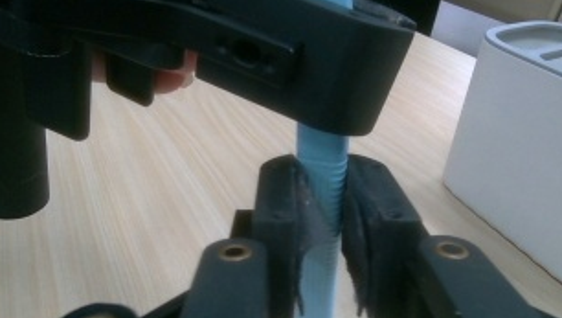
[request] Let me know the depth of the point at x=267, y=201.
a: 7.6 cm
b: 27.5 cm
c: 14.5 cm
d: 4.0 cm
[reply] a
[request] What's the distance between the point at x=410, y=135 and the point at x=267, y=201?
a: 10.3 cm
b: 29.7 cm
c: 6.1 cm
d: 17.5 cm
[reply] b
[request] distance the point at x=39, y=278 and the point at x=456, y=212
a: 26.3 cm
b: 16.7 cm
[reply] a
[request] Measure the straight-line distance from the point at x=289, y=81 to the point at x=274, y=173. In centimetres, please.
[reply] 2.0 cm.
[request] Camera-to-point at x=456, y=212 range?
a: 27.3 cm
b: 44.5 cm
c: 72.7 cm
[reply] a
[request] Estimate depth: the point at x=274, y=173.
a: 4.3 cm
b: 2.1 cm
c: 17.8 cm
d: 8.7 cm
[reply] d
